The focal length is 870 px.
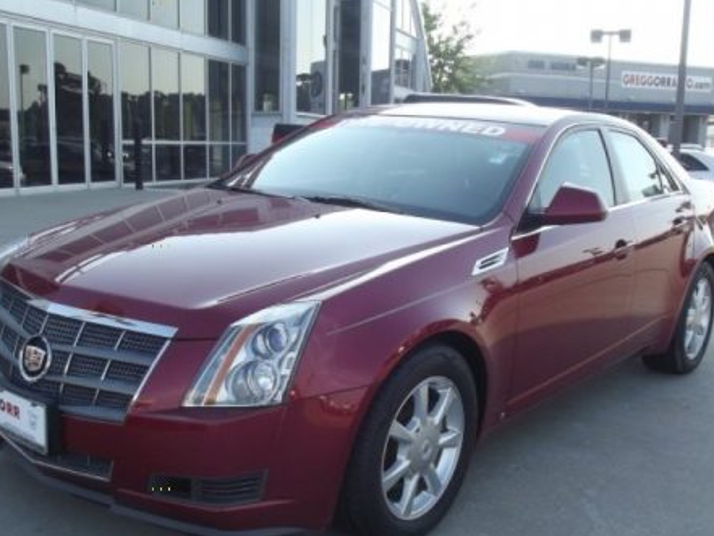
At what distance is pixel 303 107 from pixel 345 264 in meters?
20.4

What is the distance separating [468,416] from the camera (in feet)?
11.1

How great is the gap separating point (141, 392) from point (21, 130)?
1325cm

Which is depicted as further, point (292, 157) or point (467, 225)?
point (292, 157)

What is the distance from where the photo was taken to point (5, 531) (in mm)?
3113

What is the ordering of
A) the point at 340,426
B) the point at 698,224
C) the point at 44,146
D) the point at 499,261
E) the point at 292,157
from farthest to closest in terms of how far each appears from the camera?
the point at 44,146 → the point at 698,224 → the point at 292,157 → the point at 499,261 → the point at 340,426

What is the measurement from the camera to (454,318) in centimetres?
319

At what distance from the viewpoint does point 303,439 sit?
2.69m

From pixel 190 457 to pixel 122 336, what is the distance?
1.48 feet

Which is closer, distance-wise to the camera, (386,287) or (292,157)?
(386,287)

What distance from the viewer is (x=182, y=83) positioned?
19.5m

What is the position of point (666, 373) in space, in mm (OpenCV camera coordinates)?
(1997, 681, 5631)

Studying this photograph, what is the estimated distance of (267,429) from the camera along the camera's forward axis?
8.64 ft

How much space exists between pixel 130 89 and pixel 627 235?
14780mm

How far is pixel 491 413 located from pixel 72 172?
14040mm

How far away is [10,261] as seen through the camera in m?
3.34

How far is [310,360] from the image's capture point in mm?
2701

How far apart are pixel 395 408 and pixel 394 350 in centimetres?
21

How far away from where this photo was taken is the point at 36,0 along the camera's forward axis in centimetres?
1484

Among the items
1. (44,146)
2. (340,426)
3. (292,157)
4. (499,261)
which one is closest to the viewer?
(340,426)

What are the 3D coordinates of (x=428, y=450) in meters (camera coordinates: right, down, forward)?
(0.26, 0.68, 3.21)

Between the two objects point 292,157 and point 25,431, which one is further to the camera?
point 292,157

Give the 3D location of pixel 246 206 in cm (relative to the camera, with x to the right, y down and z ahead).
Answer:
(-49, -27, 391)
